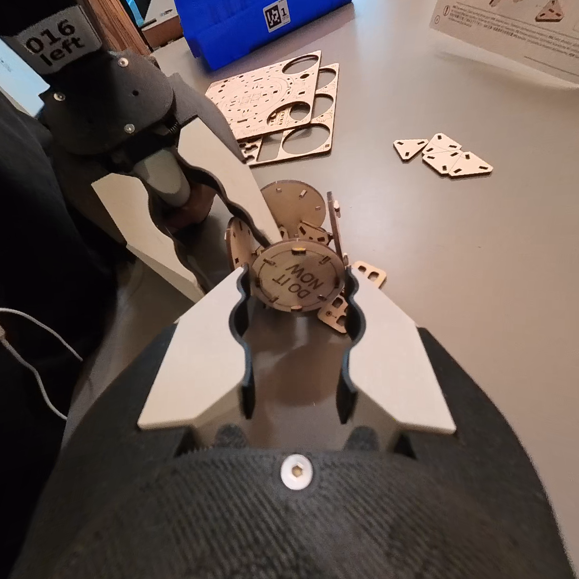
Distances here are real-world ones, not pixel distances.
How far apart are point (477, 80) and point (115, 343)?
0.416 metres

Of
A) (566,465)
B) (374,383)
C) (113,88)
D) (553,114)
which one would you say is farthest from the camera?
(553,114)

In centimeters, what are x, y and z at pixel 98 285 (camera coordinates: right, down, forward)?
(-18.1, -0.4, 25.7)

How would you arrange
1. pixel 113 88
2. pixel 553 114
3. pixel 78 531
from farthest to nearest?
pixel 553 114
pixel 113 88
pixel 78 531

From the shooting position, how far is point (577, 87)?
0.693 ft

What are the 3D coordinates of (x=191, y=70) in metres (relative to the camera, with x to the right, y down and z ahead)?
(-0.180, -0.404, 0.494)

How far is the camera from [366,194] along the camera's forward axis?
223 mm

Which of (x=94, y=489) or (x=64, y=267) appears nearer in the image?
(x=94, y=489)

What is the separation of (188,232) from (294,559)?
27.0cm

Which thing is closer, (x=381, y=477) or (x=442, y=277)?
(x=381, y=477)

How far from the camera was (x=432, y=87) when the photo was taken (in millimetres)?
267

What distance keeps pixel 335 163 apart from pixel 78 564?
11.07 inches

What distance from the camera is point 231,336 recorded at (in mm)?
87

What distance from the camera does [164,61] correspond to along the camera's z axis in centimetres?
56.7

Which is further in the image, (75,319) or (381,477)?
(75,319)

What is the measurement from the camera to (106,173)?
0.154 m

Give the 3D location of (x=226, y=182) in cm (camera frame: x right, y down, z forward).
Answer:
(-3.7, -6.3, 15.7)

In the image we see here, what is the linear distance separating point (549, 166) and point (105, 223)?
29.8cm

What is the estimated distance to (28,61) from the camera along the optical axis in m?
0.138

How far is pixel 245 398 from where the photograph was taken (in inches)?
2.87

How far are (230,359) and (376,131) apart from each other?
0.902 ft

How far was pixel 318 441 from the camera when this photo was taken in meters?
0.145

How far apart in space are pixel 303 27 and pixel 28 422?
62.5 cm
